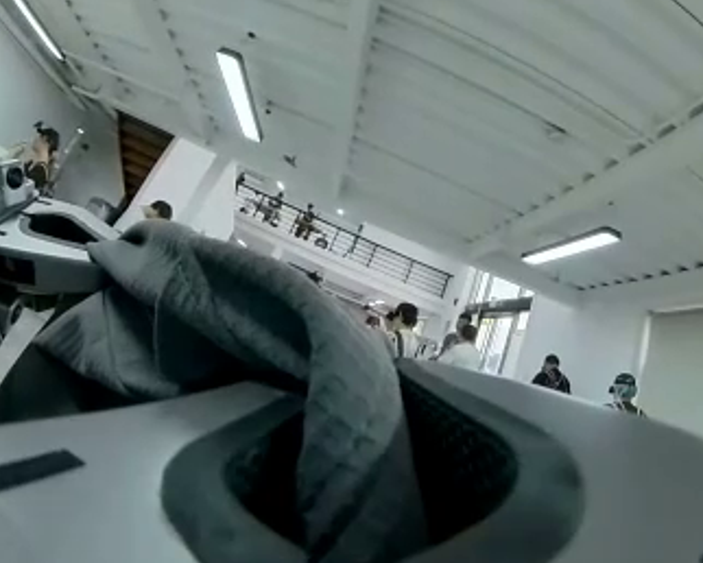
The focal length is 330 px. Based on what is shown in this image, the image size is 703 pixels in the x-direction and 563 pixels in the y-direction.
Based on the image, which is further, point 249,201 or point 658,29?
point 249,201

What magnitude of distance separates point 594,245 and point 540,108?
1188 millimetres

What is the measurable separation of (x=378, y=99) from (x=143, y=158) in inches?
162.34

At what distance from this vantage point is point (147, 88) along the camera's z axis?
113.94 inches

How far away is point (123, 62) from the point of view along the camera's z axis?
2745mm

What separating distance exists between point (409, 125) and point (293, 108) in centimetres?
105.5

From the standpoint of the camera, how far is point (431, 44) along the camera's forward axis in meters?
1.390

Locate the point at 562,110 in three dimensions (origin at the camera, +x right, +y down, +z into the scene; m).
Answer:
(1.158, -0.899, 1.431)

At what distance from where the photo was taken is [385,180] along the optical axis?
3.154 meters

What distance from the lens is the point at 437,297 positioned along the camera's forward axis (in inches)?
192.47

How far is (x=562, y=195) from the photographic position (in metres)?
2.176

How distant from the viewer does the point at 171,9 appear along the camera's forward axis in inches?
69.61

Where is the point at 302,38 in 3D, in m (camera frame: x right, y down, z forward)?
(-0.339, -1.473, 1.683)

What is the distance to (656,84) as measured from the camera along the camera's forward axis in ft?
3.229

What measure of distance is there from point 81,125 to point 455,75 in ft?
18.109

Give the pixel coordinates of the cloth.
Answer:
(232, 304)

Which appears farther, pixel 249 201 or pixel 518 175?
pixel 249 201

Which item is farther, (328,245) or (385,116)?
(328,245)
